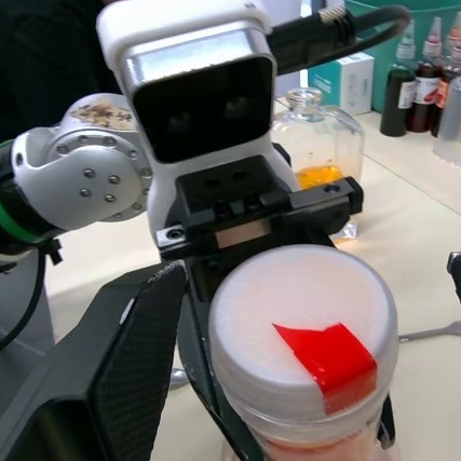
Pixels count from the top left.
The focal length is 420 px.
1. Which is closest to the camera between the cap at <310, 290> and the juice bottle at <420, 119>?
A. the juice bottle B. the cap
B
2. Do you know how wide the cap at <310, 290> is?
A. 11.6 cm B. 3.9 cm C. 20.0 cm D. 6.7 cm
B
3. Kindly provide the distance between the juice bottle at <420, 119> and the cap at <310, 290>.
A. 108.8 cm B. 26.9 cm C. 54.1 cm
C
